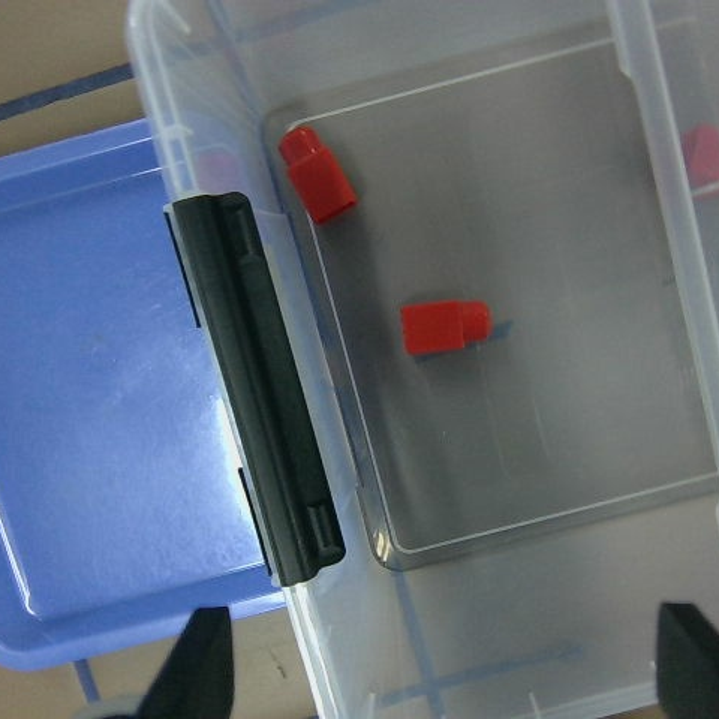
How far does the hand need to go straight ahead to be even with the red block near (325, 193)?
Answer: 28.6 cm
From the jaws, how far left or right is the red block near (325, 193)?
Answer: left: 5.6 cm
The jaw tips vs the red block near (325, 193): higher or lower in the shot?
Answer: lower
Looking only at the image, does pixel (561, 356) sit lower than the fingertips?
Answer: no
